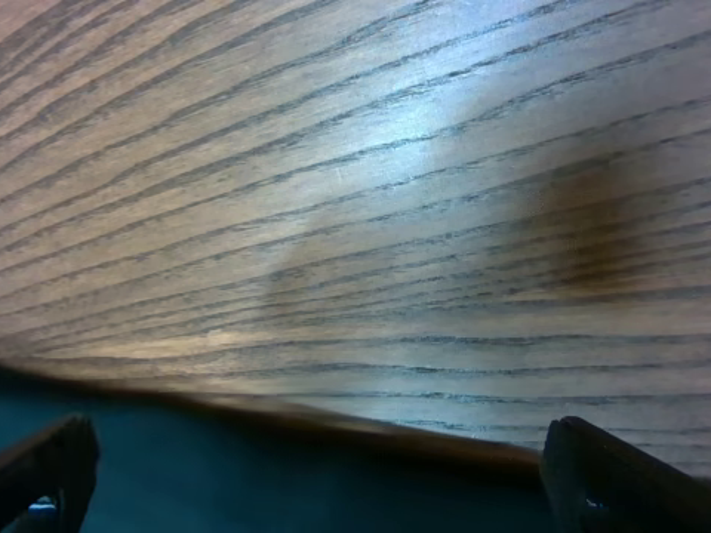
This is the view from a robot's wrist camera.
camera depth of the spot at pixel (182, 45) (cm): 13.5
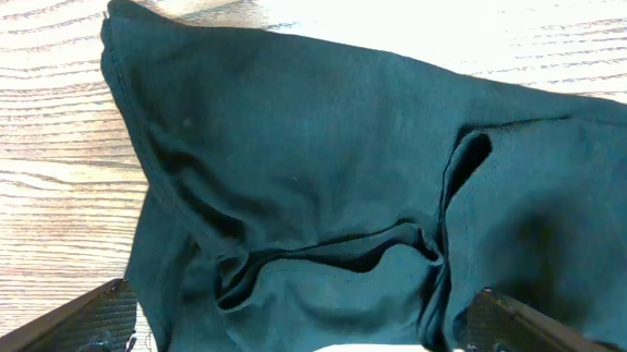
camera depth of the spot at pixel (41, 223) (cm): 21.2
